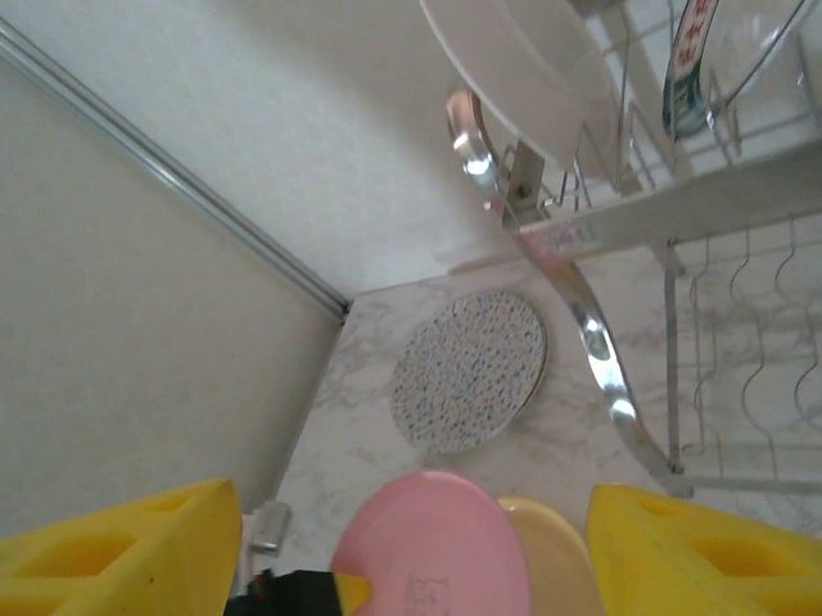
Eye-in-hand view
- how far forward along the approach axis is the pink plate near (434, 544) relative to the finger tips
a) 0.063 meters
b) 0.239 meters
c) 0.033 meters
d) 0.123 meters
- b
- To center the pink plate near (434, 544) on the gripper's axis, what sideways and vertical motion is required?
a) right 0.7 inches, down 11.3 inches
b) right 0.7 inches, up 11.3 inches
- a
